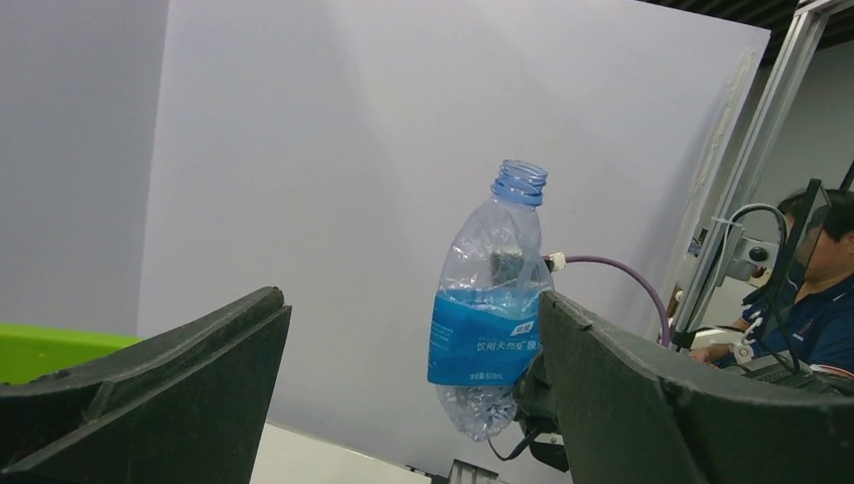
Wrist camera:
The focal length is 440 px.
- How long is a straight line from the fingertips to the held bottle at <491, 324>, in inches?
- roughly 5.7 in
